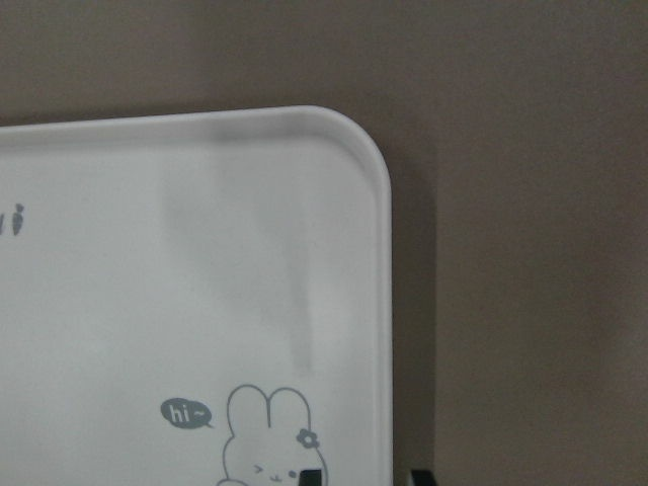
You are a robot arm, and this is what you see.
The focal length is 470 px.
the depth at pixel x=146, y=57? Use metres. About 0.204 metres.
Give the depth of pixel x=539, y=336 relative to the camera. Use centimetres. It's roughly 18.0 centimetres from the lens.
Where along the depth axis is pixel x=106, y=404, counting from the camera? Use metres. About 0.227 metres.
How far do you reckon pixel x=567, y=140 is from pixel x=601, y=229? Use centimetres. Roughly 3.4 centimetres in a straight line.
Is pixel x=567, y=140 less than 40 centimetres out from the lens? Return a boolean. true
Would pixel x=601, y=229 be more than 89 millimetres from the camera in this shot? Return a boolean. true
